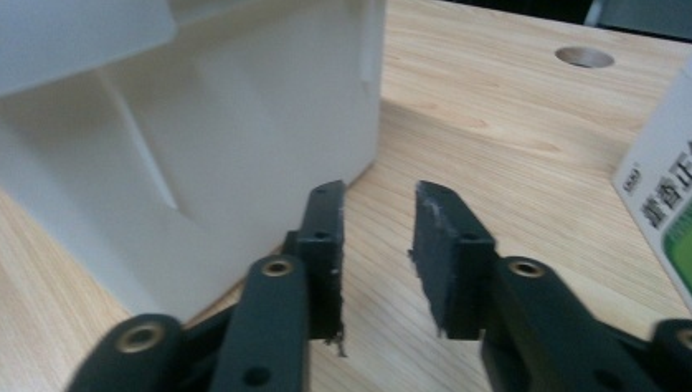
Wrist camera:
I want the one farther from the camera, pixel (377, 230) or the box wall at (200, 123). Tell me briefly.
The more distant is pixel (377, 230).
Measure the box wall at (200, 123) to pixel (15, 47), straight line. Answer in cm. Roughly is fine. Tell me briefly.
My estimate is 5 cm.
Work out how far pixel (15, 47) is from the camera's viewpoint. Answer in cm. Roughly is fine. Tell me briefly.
Depth: 7 cm.
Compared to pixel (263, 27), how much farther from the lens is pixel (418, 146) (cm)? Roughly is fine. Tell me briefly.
Close to 13 cm.
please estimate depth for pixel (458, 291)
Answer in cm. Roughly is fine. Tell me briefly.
8 cm.
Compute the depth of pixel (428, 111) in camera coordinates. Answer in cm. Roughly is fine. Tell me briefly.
I'd estimate 28 cm.
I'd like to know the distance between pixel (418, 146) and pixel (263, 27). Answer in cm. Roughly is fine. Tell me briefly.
That's roughly 15 cm.
